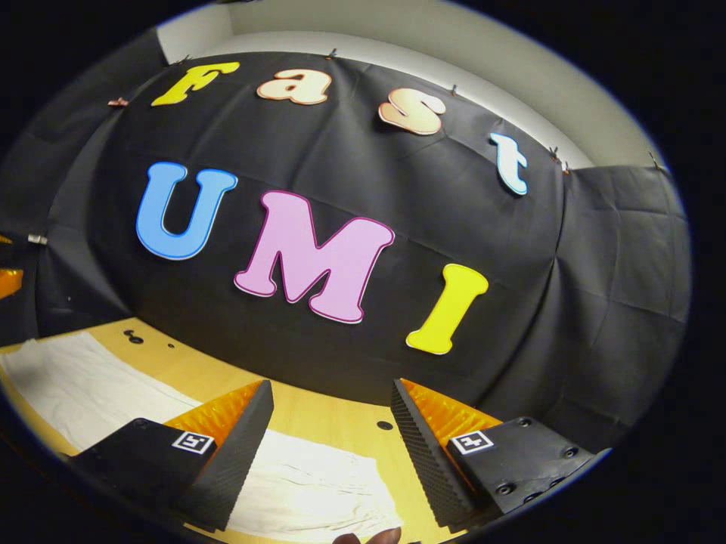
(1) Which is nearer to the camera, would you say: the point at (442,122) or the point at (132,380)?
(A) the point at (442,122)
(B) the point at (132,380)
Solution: (B) the point at (132,380)
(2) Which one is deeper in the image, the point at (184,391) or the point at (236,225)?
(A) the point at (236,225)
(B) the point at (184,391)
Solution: (A) the point at (236,225)
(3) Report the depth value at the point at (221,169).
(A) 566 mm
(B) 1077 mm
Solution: (A) 566 mm
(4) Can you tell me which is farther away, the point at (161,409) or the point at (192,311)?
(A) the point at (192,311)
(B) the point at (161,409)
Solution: (A) the point at (192,311)
